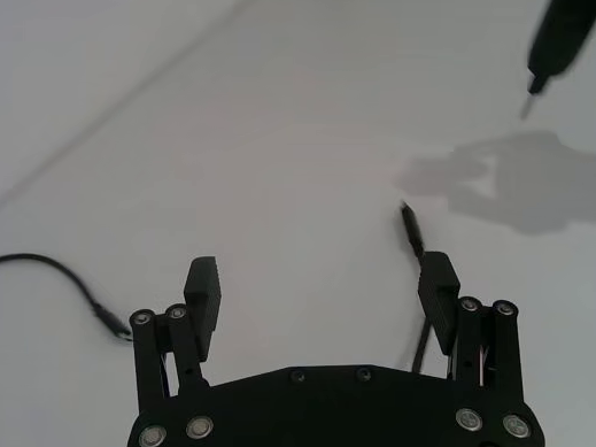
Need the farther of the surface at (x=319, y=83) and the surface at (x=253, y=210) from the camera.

the surface at (x=319, y=83)

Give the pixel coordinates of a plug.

(x=410, y=224)

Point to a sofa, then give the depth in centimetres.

not visible

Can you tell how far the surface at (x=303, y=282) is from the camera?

about 30.2 cm

